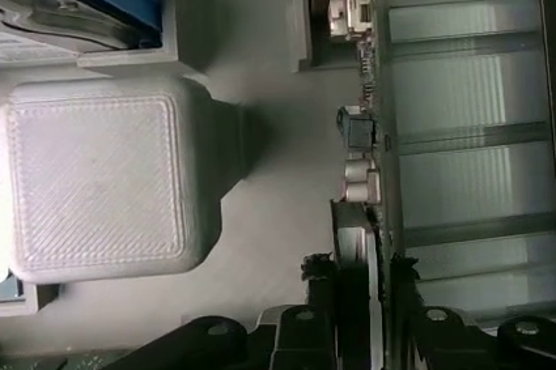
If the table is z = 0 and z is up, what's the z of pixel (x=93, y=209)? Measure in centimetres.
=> 14.1
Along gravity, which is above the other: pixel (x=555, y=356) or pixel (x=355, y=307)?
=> pixel (x=555, y=356)
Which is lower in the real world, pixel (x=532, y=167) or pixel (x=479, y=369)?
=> pixel (x=532, y=167)
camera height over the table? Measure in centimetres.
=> 21.4
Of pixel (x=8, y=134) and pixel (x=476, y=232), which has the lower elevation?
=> pixel (x=476, y=232)
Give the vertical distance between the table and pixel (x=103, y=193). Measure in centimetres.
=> 14.1
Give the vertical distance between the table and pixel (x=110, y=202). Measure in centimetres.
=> 14.1
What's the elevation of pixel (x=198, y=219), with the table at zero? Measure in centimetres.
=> 13.9
